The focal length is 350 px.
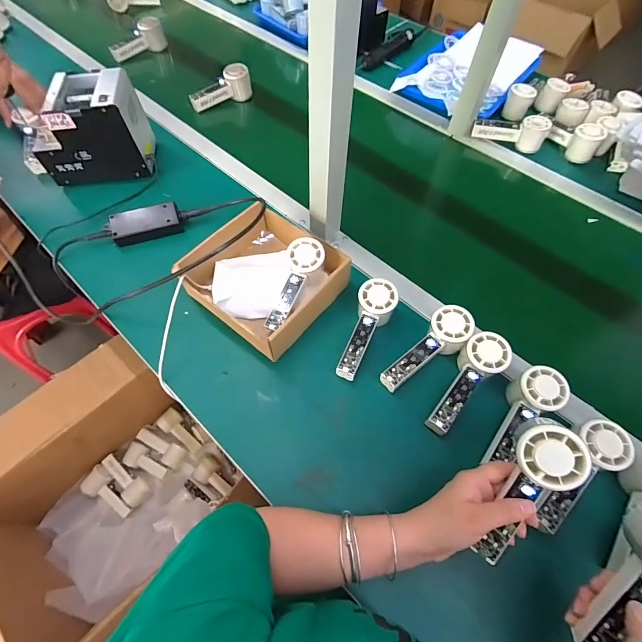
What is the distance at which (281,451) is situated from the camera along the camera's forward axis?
1.541ft

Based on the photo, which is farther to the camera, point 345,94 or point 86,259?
point 86,259

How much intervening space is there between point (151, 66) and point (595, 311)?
124.7cm

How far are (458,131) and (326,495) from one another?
0.79 meters

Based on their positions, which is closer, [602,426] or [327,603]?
[327,603]

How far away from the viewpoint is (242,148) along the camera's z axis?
3.038 feet

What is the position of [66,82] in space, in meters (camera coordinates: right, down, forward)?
(-0.445, -0.418, 0.615)

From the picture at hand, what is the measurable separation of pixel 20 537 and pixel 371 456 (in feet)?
2.87

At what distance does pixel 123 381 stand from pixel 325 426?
611mm

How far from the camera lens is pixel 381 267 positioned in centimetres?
60.8

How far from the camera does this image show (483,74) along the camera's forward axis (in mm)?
701

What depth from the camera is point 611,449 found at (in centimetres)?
40.9

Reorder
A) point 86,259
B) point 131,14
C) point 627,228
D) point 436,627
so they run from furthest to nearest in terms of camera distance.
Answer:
1. point 131,14
2. point 627,228
3. point 86,259
4. point 436,627

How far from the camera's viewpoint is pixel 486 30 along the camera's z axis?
2.097 ft

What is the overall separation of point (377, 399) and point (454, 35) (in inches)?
39.89

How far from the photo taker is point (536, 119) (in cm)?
73.5

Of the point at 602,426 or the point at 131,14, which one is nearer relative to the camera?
the point at 602,426

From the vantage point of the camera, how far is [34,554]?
78.9 centimetres

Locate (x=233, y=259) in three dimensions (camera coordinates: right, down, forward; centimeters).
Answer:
(-14.6, -10.3, 58.7)

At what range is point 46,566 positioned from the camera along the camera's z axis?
2.588 ft

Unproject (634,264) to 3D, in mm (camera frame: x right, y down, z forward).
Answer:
(686, -122, 768)

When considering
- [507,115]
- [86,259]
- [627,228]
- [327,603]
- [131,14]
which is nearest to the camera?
[327,603]

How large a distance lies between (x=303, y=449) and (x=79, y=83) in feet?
2.42
